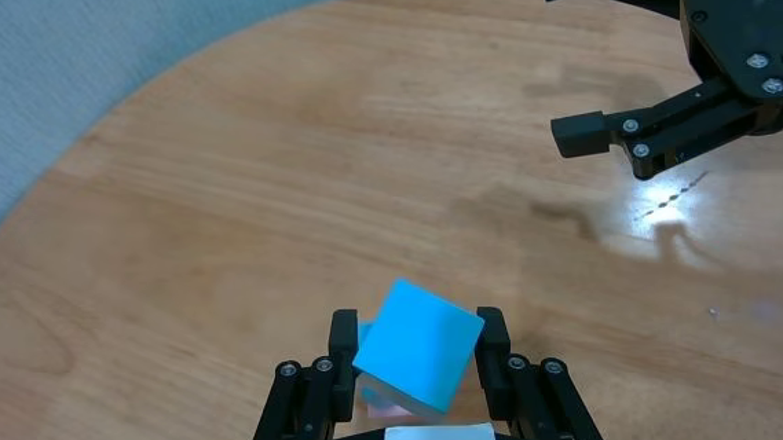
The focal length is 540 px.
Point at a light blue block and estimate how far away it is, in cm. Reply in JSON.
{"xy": [414, 352], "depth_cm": 14.7}
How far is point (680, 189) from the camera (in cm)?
29.8
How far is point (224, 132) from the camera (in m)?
0.369
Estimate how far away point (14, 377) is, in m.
0.304
